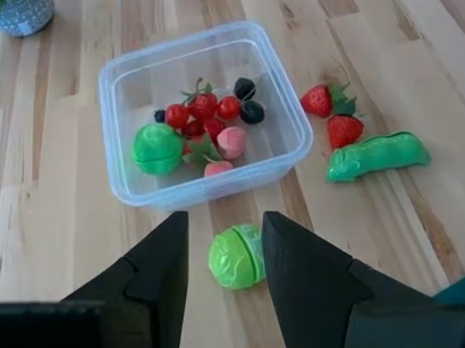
front-most of the tupperware at pixel column 202, row 112, the long green pod at pixel column 378, row 154: The long green pod
the long green pod at pixel column 378, row 154 tip-to-tip length: 3 inches
depth to the green cabbage-like ball at pixel column 233, row 256: 11 inches
